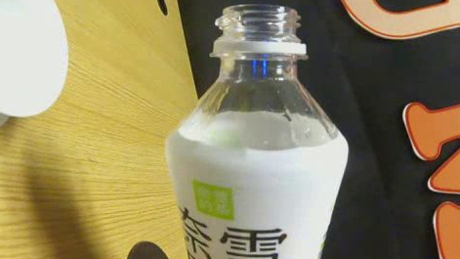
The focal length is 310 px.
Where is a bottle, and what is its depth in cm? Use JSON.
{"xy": [258, 145], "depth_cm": 8.1}
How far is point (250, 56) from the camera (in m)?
0.090
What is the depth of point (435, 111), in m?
0.540
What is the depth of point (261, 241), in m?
0.085
